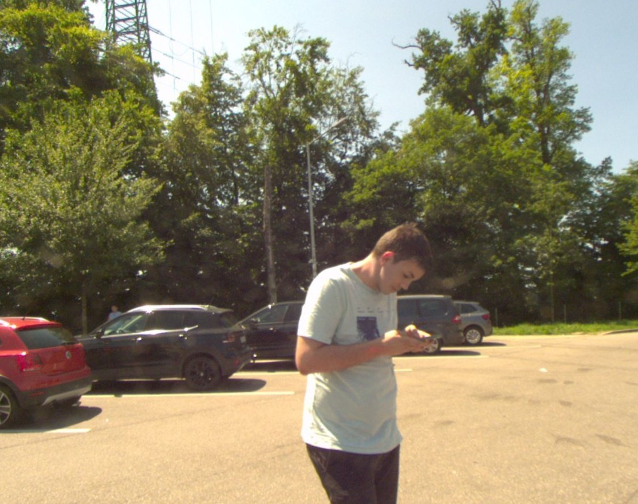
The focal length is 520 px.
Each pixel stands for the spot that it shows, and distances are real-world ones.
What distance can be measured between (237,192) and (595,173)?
28.3 m

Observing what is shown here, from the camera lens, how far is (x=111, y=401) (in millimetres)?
9194

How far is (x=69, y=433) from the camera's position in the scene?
682 centimetres

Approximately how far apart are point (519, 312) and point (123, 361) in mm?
27474

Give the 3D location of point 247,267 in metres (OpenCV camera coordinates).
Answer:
(-3.72, 0.87, 27.19)

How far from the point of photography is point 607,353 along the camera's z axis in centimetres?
1474

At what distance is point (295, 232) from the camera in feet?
96.5

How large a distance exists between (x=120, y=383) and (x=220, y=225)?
16018 millimetres

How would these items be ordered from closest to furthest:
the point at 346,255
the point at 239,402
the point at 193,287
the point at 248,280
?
the point at 239,402 → the point at 193,287 → the point at 248,280 → the point at 346,255

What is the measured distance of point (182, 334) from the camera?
9.54 m

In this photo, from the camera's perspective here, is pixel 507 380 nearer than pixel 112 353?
No

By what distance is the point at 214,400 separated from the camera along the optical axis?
9.15 m

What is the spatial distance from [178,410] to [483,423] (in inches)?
185

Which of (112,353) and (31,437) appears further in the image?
(112,353)

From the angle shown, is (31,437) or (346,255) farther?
(346,255)

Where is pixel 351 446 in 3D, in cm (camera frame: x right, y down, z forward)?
(12, 74, 191)

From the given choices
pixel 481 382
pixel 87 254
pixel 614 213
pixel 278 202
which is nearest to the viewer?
pixel 481 382

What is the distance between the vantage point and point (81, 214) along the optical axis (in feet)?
51.5

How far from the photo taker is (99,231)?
16423 mm

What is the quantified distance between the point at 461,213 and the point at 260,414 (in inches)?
900

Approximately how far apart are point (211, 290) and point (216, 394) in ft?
46.2

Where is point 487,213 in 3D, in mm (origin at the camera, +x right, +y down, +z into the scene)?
(8600, -1894, 27245)

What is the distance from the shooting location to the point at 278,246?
91.2 ft
